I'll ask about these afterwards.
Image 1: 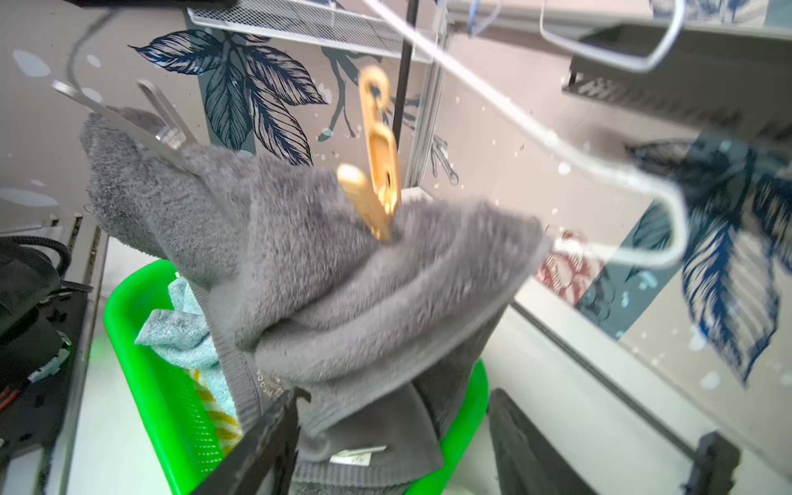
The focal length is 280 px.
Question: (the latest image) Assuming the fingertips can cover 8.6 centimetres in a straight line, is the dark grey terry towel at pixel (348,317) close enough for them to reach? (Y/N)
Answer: Y.

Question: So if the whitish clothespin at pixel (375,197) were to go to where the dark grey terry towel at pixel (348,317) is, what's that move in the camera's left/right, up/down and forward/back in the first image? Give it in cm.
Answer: Left by 1.6 centimetres, down by 5.5 centimetres, forward by 2.2 centimetres.

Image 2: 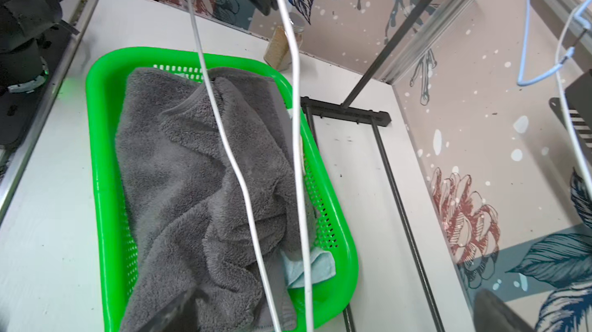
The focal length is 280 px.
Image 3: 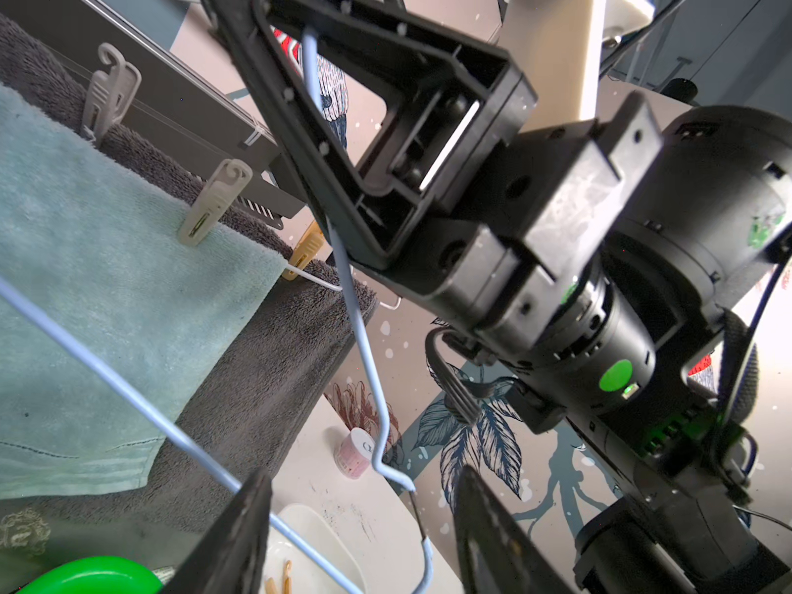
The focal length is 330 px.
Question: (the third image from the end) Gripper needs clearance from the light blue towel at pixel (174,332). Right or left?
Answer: Right.

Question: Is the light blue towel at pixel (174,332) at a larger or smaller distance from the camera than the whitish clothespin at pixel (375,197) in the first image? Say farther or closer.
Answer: Farther.

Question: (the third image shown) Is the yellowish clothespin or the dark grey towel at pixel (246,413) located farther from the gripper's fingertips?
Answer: The dark grey towel.

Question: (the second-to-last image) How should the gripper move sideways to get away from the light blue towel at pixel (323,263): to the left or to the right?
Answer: Right.

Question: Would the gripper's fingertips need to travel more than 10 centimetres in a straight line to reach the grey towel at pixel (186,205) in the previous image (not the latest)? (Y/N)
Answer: Y.

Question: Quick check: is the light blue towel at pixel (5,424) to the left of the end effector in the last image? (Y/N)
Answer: Y.

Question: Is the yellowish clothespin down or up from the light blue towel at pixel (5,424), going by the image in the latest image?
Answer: Up.

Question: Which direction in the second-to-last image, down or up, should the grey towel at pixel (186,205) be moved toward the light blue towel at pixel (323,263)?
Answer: Down.

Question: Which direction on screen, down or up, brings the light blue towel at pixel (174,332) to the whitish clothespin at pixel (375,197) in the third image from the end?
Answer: Up.

